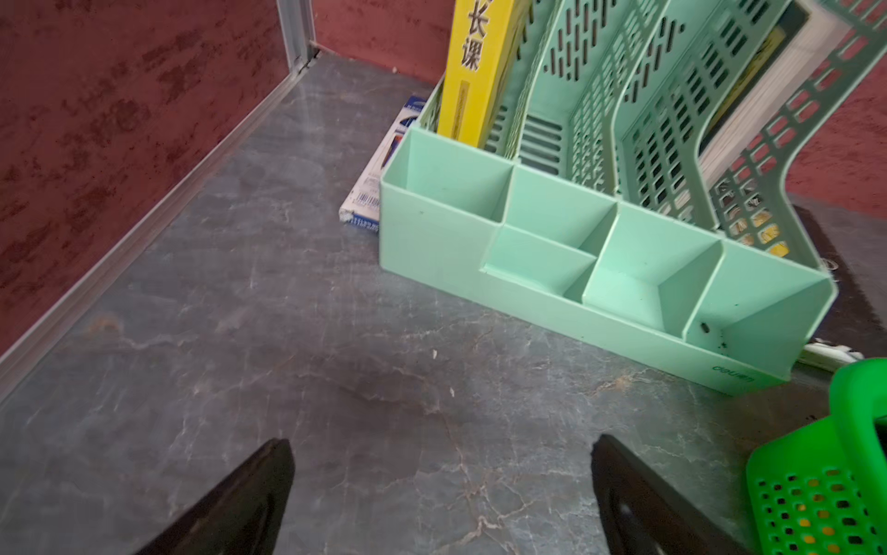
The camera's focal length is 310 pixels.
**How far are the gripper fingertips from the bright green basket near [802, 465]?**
It measures 10.1 in.

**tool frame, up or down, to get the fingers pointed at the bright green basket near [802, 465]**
Go down.

